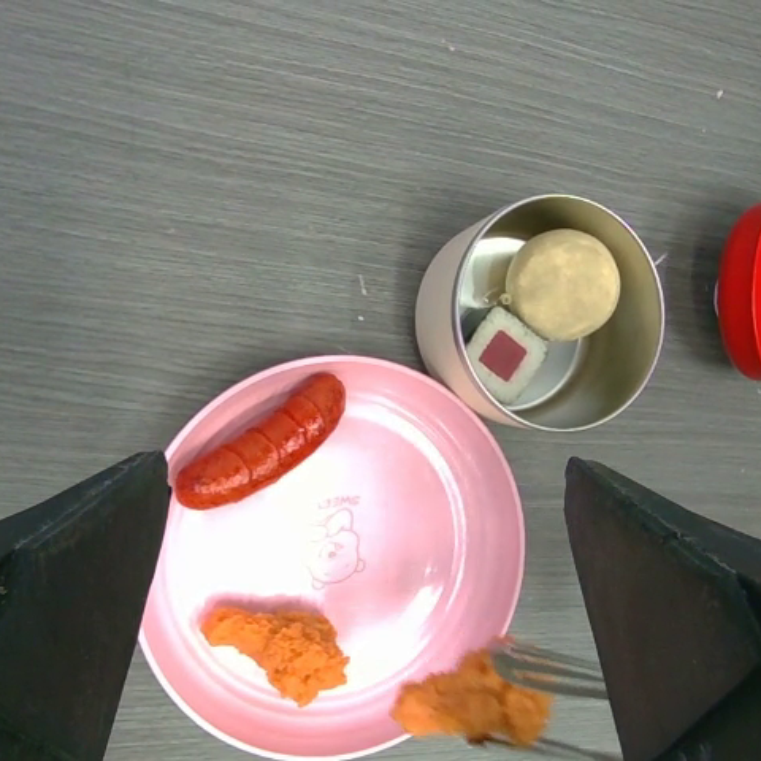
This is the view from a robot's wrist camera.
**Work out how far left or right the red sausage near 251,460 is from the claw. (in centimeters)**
Left 5.6 centimeters.

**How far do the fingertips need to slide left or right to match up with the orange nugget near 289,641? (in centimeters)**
Left 3.8 centimeters.

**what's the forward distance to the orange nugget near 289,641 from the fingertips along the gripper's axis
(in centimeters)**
3.2 centimeters.

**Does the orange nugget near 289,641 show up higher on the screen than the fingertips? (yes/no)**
No.

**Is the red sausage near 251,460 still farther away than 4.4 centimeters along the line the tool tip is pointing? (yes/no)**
Yes.

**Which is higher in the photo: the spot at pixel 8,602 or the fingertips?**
The fingertips.

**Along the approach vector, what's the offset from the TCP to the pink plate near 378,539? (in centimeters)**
8.8 centimeters.

